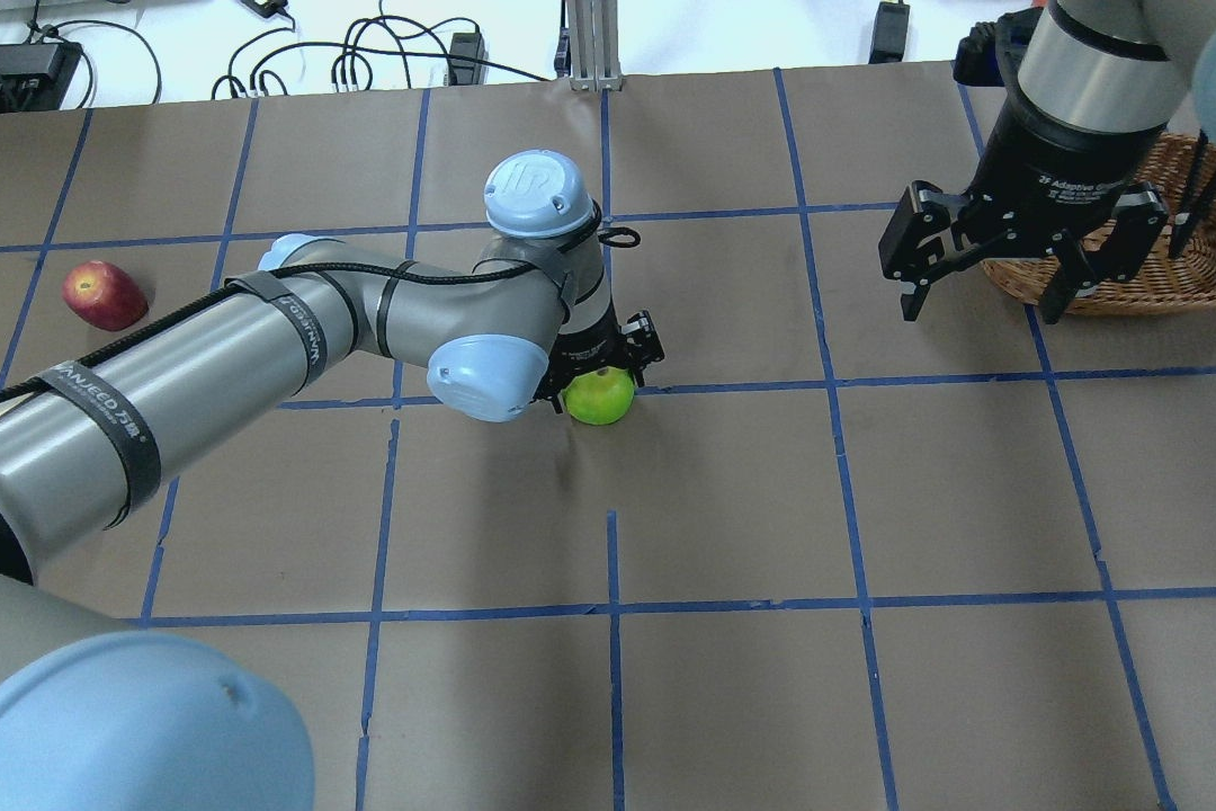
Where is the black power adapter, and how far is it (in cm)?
(471, 45), 121.2 cm
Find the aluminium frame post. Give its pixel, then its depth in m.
(592, 25), 0.971 m
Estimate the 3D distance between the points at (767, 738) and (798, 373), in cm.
38.2
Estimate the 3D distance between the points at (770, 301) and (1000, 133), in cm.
50.0
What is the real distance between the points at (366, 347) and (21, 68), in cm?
108.6
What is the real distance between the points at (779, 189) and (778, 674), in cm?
58.0
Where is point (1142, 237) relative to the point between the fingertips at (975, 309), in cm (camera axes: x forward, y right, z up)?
-8.3, 5.7, 3.2
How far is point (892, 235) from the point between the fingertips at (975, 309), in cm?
10.6
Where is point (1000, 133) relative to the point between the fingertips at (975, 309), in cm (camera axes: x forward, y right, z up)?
-12.2, -4.6, 7.9
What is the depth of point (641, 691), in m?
0.750
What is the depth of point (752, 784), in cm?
71.3
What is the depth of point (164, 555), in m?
0.834
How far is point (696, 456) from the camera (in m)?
0.847
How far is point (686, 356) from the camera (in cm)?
89.6
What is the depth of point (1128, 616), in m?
0.758
